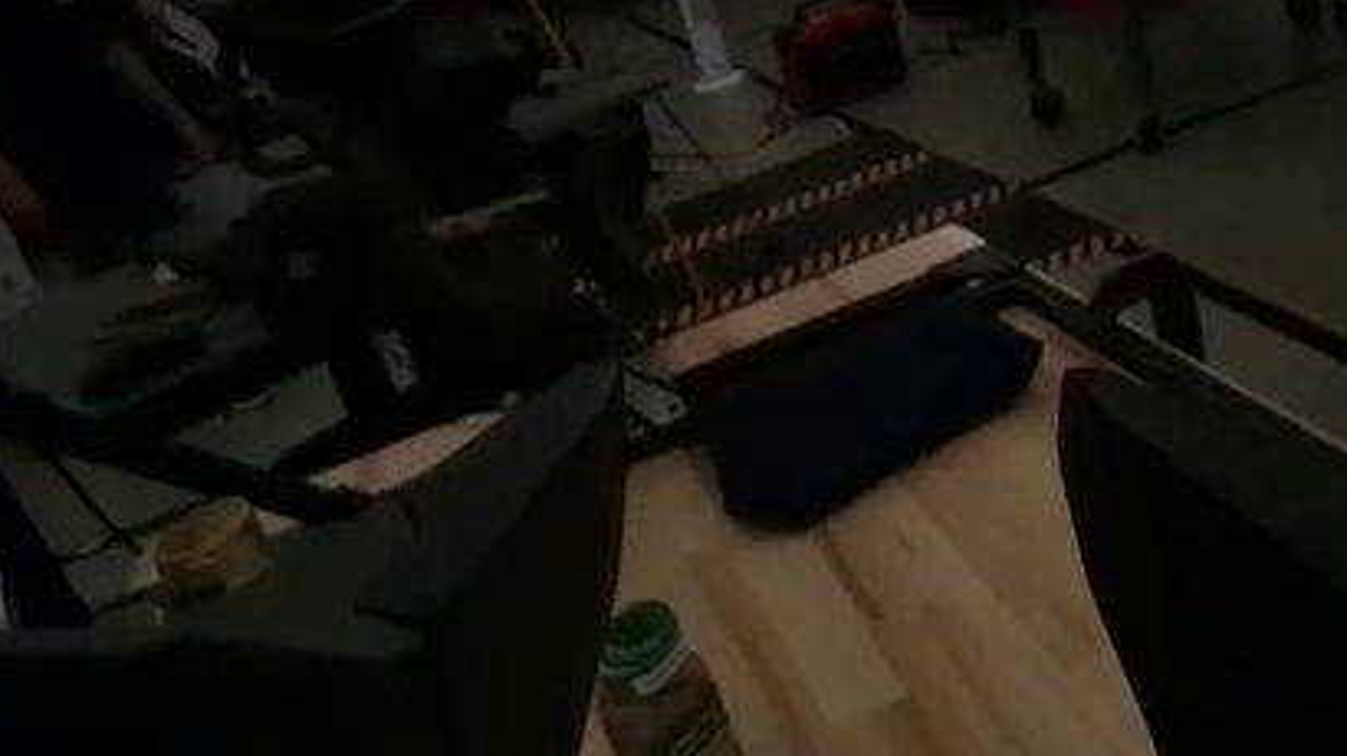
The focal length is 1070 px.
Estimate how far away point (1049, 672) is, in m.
0.52
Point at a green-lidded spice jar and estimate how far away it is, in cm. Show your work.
Position in the image: (662, 705)
Edge pixels: (608, 737), (718, 693)
Size in the image = √((718 - 608)² + (737 - 693)²) = 118 px
Real size ≈ 5.1 cm
Distance = focal length · real size / size in the image = 1070 · 5.1 / 118 = 46.2 cm
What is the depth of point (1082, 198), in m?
3.09
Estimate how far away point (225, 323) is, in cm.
114.2
